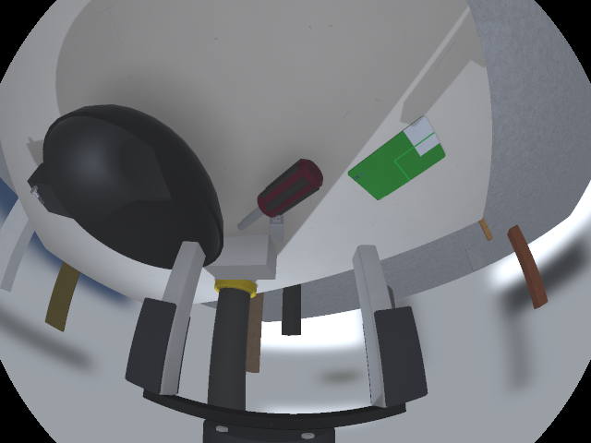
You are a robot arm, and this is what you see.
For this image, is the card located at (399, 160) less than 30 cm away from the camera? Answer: Yes
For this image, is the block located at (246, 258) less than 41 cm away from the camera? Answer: Yes
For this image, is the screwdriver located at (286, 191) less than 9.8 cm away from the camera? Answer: No
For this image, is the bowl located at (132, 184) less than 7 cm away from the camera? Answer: No
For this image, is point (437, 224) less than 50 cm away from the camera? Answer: Yes
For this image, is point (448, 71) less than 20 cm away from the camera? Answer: Yes
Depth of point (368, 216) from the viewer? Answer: 22.1 cm
